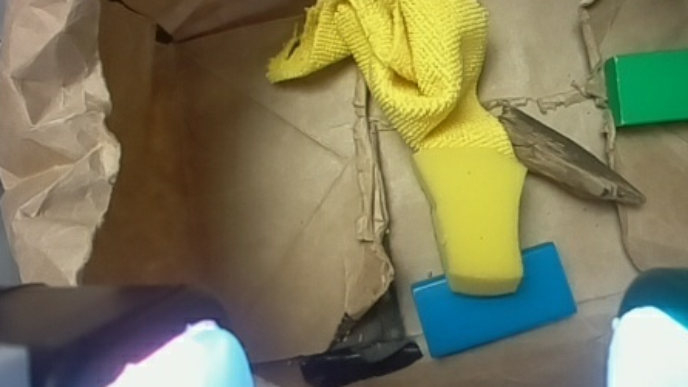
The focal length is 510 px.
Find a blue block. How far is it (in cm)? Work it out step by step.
Position in the image: (458, 321)
Edges: (422, 322), (565, 278)
Span in pixels = √((565 - 422)² + (322 - 278)²) = 150 px
Physical span ≈ 5.9 cm
Depth = focal length × physical span / span in pixels = 510 × 5.9 / 150 = 20.1 cm
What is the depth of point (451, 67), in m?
0.187
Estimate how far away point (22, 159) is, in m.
0.135
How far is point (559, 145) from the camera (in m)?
0.210
